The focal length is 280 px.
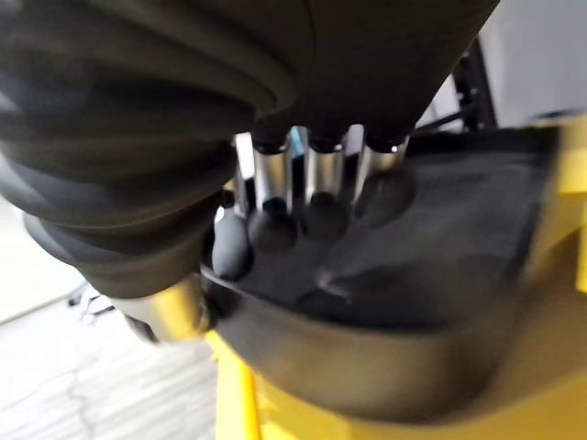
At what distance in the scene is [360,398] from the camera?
9.2cm

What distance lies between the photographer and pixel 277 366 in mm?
101

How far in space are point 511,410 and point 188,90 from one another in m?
0.125

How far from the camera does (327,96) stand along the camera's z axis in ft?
0.238

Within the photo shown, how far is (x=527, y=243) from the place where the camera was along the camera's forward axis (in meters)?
0.096

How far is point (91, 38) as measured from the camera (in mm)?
36

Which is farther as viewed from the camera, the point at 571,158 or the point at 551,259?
the point at 571,158

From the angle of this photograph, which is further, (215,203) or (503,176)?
(503,176)

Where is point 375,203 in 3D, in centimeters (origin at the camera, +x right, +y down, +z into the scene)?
(3.0, -1.0, 9.9)

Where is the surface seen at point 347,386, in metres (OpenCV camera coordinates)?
(0.019, 0.052, 0.092)

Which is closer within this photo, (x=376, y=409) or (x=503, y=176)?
(x=376, y=409)

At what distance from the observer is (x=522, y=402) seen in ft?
0.285

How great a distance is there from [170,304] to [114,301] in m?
0.015

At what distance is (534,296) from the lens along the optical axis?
0.104 metres

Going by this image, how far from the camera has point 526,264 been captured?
3.51 inches

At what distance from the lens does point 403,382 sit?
85 millimetres

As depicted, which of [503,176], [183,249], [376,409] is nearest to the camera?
[183,249]

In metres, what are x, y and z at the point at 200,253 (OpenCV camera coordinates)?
(-0.027, 0.006, 0.082)

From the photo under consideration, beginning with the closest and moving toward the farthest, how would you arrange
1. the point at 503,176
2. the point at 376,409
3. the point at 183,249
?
the point at 183,249
the point at 376,409
the point at 503,176

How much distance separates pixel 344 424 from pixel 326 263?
0.057m

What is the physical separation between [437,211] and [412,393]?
3.44 inches
